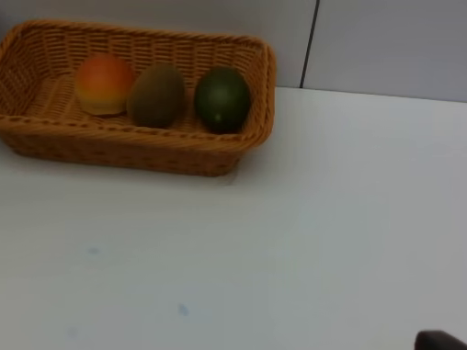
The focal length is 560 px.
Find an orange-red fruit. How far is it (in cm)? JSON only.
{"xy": [104, 78], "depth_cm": 60.3}
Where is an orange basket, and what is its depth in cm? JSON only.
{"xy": [22, 98], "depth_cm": 63.0}
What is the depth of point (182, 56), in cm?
66.7
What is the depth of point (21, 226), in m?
0.52
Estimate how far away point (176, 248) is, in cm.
50.9
